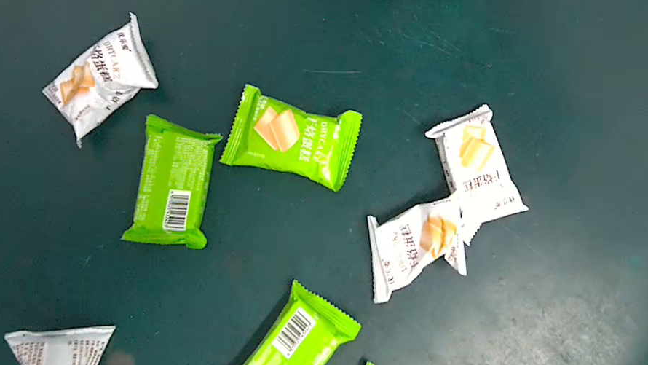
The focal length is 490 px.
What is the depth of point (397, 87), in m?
0.376
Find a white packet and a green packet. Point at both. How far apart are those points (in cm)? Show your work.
White packet: at (60, 355), depth ≈ 28.4 cm
Green packet: at (284, 140), depth ≈ 33.6 cm
Difference across the image ≈ 16.6 cm
Depth difference = 33.6 - 28.4 = 5.2 cm
Total distance = √(difference across the image² + depth difference²) = √(16.6² + 5.2²) = 17.4 cm
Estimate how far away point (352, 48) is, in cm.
38.0
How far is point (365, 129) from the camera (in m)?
0.365
